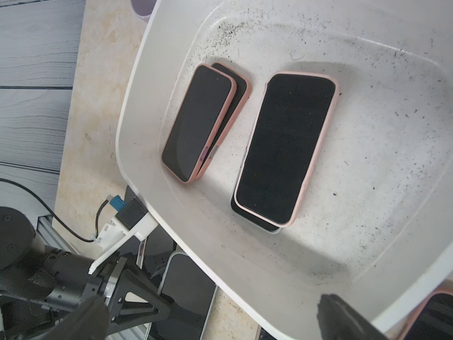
In the plane at right angles to the fingers, the tool must move to align with the storage box at (416, 28) by 17 cm to the right and 10 cm up.
Counting only the direction the gripper points, the storage box at (416, 28) is ahead of the jaw tips by 16 cm.
